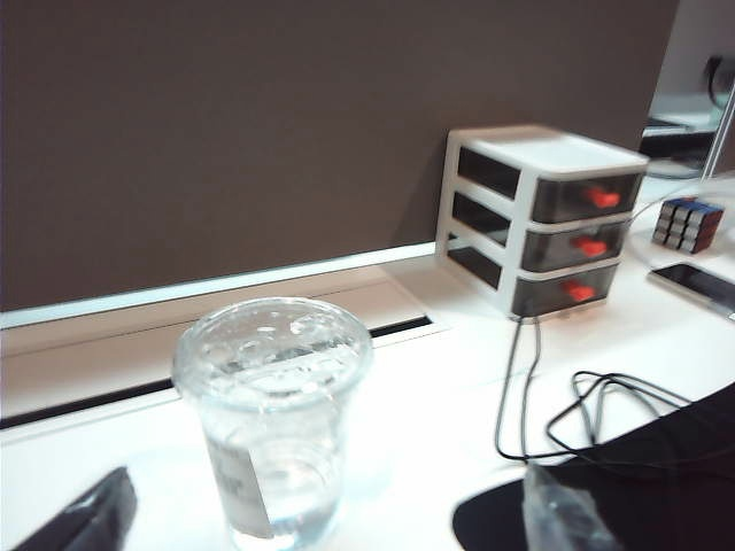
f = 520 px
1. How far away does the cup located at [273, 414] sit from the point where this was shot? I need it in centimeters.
22.4
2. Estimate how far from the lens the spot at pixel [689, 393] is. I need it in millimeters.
444
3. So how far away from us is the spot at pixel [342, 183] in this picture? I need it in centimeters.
55.7
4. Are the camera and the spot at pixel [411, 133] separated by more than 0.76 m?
no
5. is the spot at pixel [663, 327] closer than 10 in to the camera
no
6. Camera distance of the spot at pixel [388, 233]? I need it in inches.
24.1
